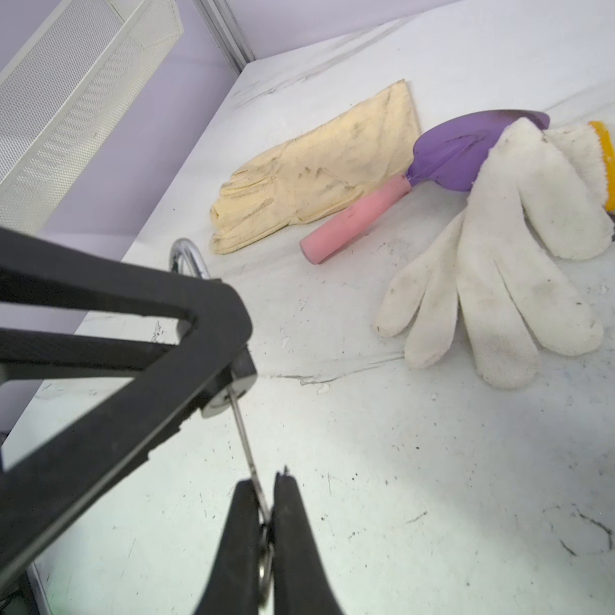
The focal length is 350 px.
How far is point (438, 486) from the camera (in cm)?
20.1
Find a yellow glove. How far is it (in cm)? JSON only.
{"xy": [315, 173], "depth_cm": 37.2}
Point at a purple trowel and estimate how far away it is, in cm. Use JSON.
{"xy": [451, 148], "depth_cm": 27.2}
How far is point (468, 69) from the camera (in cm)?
33.6
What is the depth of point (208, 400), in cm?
9.6
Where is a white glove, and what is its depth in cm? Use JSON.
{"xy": [486, 265], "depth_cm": 22.6}
